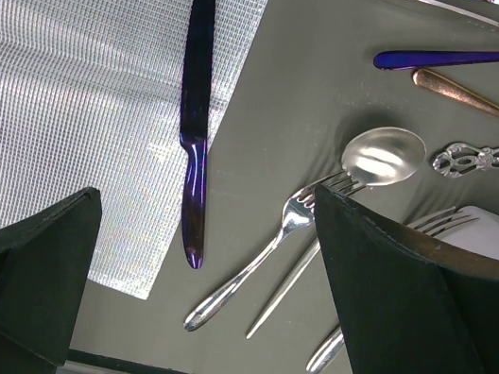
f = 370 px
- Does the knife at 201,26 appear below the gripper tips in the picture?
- no
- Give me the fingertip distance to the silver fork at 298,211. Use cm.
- 14.0 cm
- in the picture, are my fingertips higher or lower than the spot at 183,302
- higher
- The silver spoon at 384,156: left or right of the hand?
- right
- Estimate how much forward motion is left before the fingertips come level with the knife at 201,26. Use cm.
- 12.2 cm
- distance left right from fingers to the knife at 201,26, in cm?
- left: 0.3 cm
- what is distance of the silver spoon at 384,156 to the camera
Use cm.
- 23.2 cm
